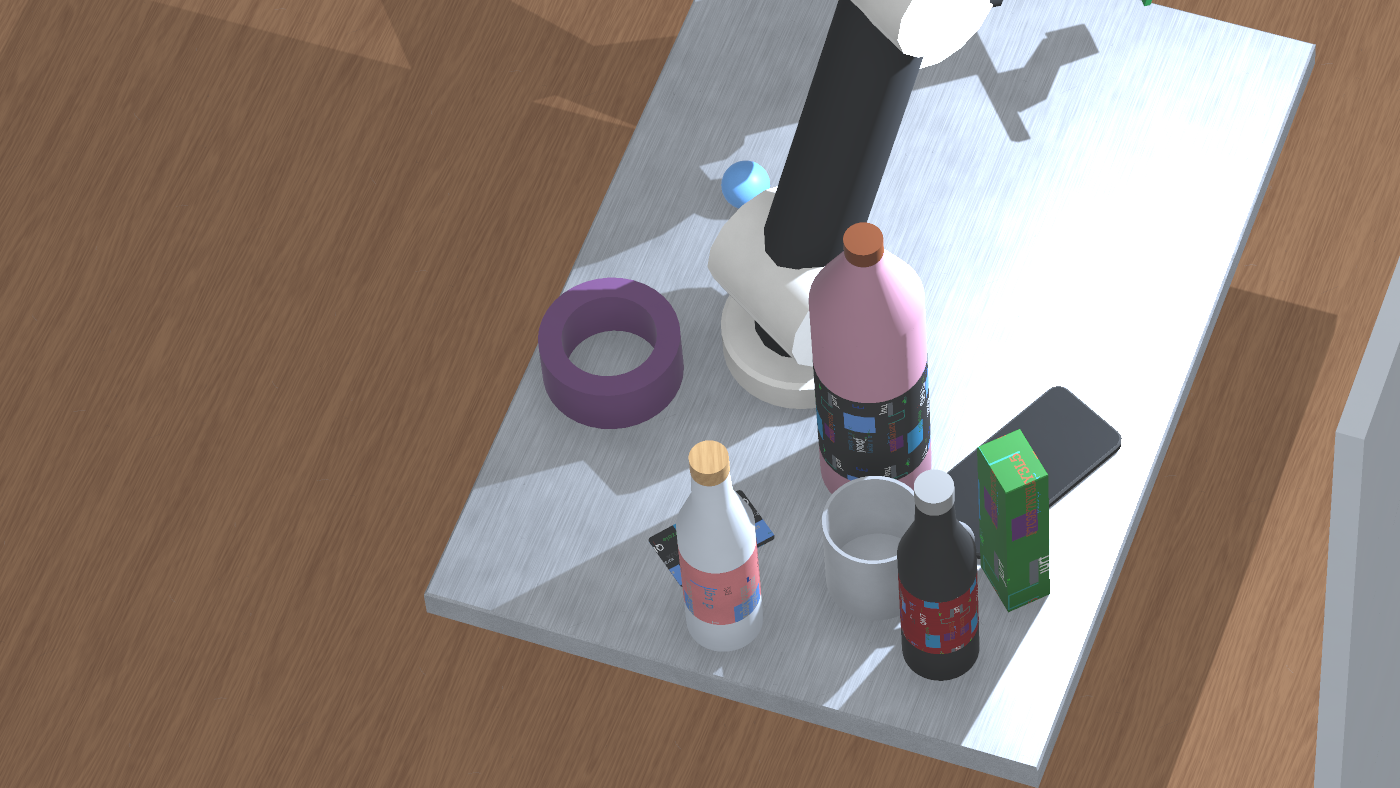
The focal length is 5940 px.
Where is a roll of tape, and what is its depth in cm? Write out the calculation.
Location: (603, 315)
Edge pixels: (602, 278), (619, 428)
Apparent span = sqrt((619 - 602)**2 + (428 - 278)**2) = 151 px
Real span ~ 12.4 cm
Distance = focal length * real span / apparent span = 5940 * 12.4 / 151 = 487.8 cm
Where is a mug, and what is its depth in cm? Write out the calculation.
Location: (867, 544)
Edge pixels: (868, 476), (868, 619)
Apparent span = 619 - 476 = 143 px
Real span ~ 11.1 cm
Distance = focal length * real span / apparent span = 5940 * 11.1 / 143 = 461.1 cm
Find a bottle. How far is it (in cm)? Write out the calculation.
Location: (938, 584)
Edge pixels: (898, 576), (976, 573)
Apparent span = sqrt((976 - 898)**2 + (576 - 573)**2) = 78 px
Real span ~ 5.9 cm
Distance = focal length * real span / apparent span = 5940 * 5.9 / 78 = 449.3 cm
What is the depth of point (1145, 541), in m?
5.569
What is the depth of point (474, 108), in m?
5.892
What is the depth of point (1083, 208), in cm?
481.7
